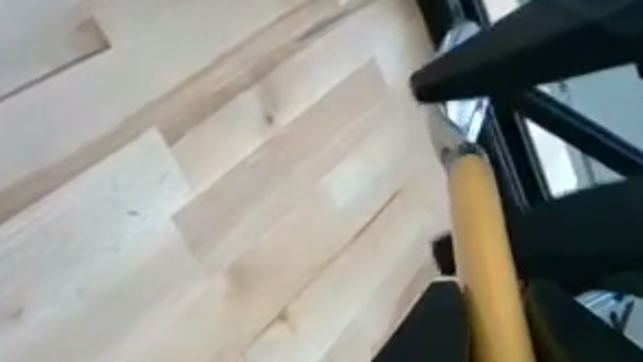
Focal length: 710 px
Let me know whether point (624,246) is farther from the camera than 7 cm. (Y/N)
Y

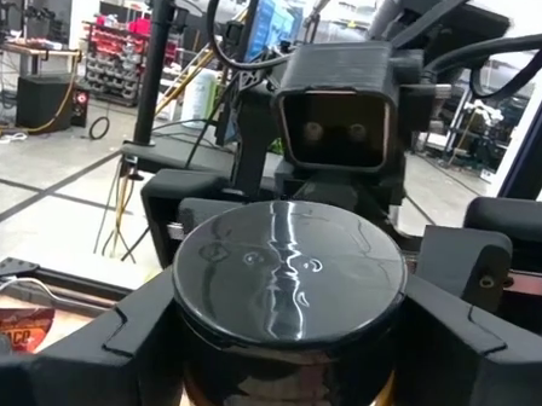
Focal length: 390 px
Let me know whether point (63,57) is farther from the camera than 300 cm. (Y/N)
Y

